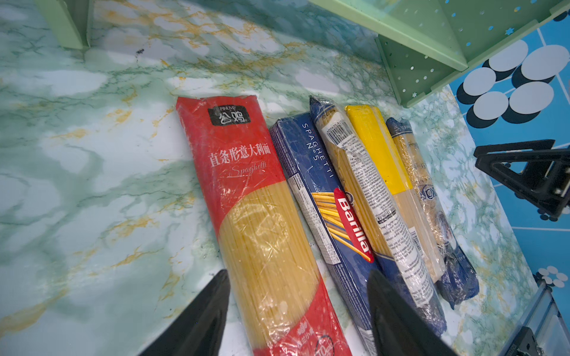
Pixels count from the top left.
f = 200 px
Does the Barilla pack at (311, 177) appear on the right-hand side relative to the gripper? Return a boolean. true
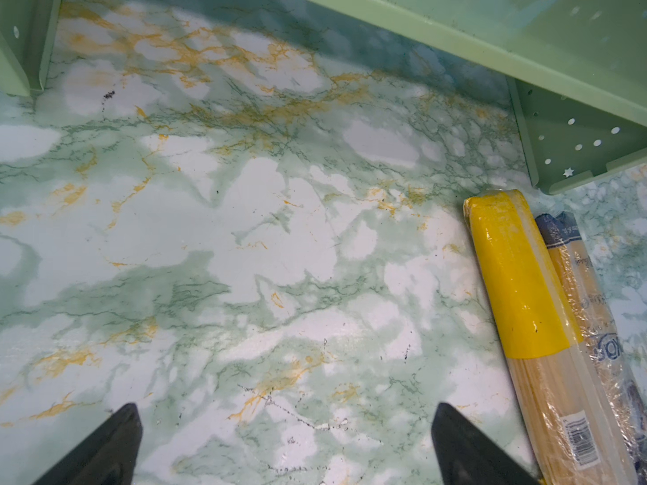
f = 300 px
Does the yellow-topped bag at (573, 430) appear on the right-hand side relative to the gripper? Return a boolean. true
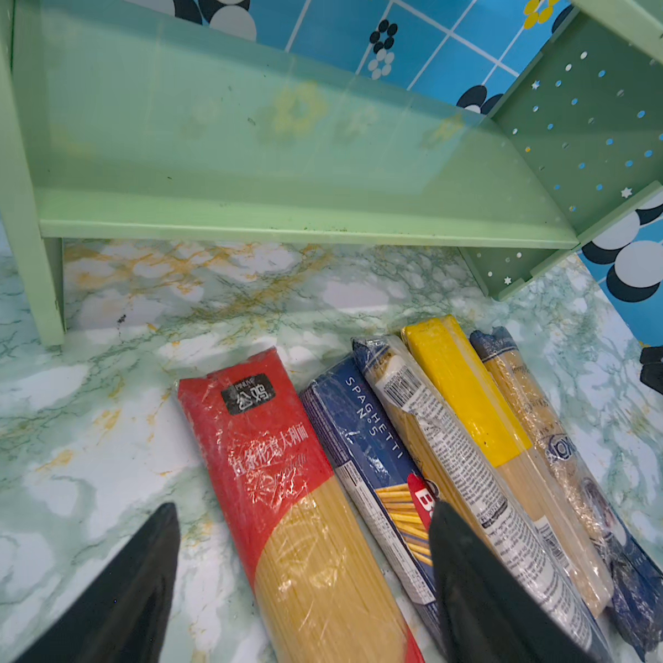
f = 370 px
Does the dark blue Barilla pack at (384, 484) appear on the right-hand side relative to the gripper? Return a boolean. true
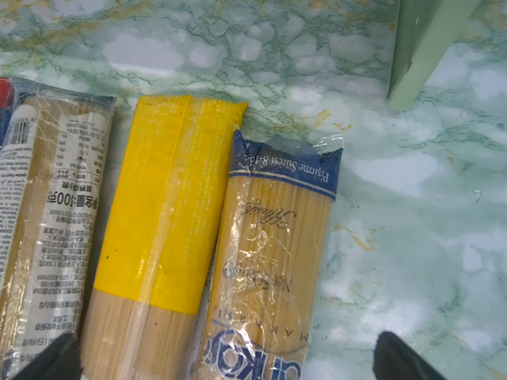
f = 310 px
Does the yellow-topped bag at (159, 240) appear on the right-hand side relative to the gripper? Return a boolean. false
